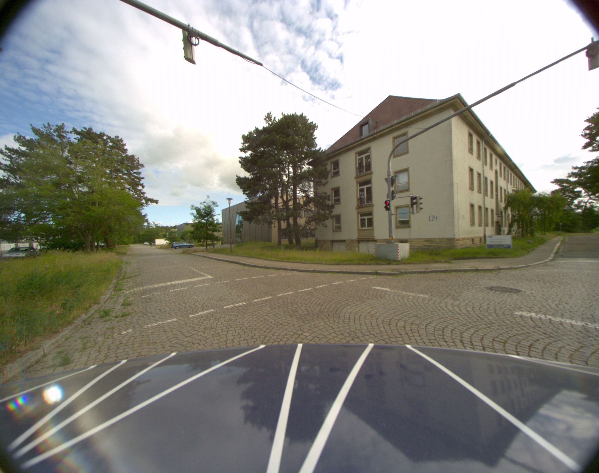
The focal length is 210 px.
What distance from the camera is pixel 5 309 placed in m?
4.02

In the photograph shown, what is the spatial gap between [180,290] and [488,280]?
10640 millimetres

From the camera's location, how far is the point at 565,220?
58.5 m

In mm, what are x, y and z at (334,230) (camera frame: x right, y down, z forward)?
(4438, -1078, 27265)

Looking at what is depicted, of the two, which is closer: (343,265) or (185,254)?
(343,265)

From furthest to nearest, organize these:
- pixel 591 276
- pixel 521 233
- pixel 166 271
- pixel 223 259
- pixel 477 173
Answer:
pixel 521 233 > pixel 477 173 > pixel 223 259 > pixel 166 271 > pixel 591 276

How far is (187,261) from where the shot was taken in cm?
1704

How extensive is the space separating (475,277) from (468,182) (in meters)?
15.5

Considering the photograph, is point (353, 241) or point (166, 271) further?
point (353, 241)

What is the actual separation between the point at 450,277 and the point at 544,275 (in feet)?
11.0

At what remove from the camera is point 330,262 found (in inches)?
477

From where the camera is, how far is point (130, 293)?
7.25m

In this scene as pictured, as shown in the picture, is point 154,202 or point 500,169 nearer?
point 500,169

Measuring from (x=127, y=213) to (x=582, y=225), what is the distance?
360 ft

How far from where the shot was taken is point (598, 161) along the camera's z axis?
1718 cm

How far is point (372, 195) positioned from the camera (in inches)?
890

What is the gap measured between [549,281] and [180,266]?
17130mm

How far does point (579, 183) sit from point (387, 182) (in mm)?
19375

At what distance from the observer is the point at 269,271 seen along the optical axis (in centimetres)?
1127

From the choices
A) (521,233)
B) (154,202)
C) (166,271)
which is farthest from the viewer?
(154,202)

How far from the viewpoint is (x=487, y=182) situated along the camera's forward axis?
79.4ft

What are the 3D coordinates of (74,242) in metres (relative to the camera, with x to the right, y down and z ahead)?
(-28.38, 0.43, 26.44)

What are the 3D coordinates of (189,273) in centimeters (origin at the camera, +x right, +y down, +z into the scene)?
(-559, 175, 1058)
